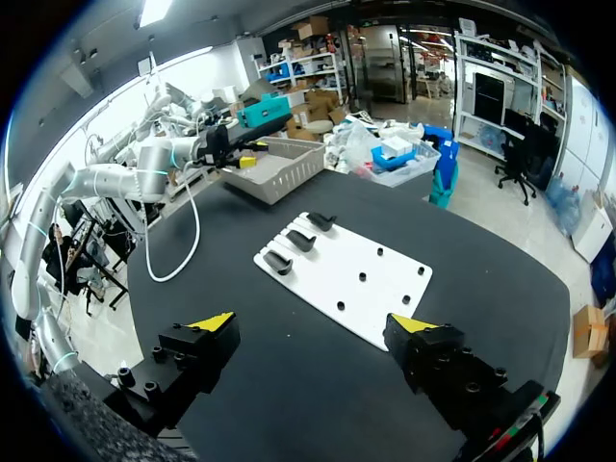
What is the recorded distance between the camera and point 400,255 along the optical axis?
1.091ft

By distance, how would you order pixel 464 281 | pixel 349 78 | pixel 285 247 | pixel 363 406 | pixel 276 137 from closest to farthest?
pixel 363 406 → pixel 464 281 → pixel 285 247 → pixel 276 137 → pixel 349 78

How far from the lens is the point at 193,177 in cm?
263.5

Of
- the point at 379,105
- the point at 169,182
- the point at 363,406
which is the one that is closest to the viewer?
the point at 363,406

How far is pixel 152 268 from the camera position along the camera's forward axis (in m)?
0.453

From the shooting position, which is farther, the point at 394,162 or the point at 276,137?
the point at 276,137

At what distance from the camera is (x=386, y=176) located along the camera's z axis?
2.074 ft

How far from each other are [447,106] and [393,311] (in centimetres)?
611.0

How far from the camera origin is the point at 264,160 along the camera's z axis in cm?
74.1

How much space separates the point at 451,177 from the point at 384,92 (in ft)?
15.041

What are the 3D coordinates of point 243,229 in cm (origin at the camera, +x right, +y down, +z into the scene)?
(-16.6, -3.0, 47.5)

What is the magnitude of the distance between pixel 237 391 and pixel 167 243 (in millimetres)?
491

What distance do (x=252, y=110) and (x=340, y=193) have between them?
115.4 centimetres

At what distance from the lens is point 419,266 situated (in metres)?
0.311

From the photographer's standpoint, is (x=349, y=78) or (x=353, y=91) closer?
(x=349, y=78)

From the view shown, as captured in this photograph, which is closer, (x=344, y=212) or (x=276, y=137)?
(x=344, y=212)

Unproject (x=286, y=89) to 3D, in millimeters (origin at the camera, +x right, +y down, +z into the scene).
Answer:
(-556, -3274, 3430)

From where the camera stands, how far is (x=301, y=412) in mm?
204

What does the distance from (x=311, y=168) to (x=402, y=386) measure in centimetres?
55.3

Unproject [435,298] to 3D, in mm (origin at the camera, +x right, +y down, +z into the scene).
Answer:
(199, 92, 275)

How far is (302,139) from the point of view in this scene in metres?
1.745

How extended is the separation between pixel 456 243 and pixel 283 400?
0.413 m

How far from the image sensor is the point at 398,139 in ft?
2.386
